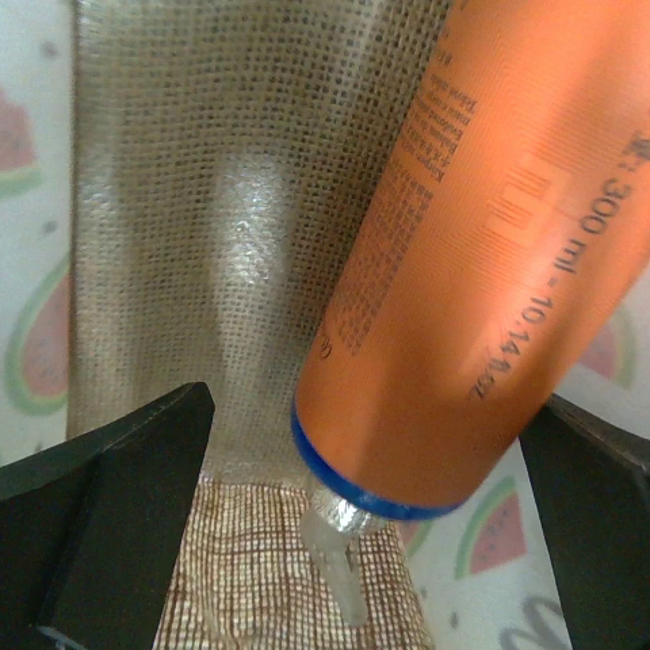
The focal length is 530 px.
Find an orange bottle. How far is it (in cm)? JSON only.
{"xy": [570, 125], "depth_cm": 8.1}
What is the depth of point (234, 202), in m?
0.137
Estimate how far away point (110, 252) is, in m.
0.143
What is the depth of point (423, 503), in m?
0.114
